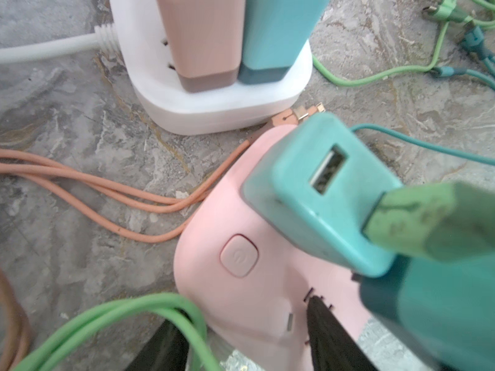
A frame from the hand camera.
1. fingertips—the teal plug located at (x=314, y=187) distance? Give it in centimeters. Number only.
6.9
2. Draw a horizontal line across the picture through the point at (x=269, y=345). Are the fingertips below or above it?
above
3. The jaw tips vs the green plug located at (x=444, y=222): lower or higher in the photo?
lower
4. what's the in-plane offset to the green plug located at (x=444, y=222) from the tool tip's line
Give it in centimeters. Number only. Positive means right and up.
[+3.5, +6.6]
